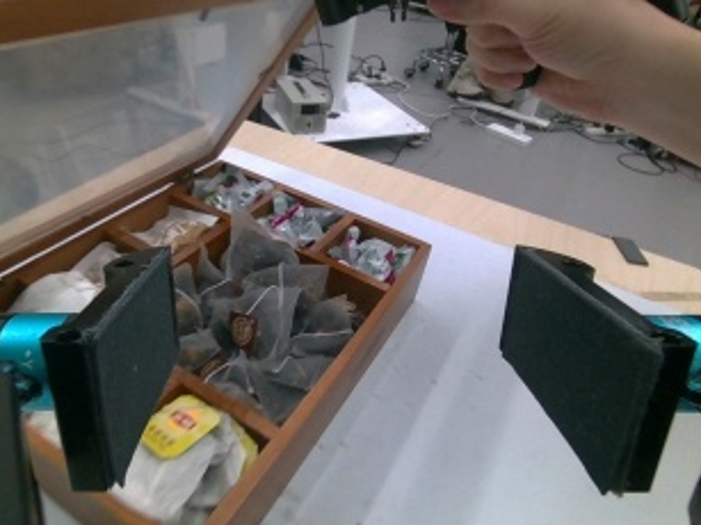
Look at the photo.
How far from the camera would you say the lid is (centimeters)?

19.0cm

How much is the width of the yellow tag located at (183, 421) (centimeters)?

3.1cm

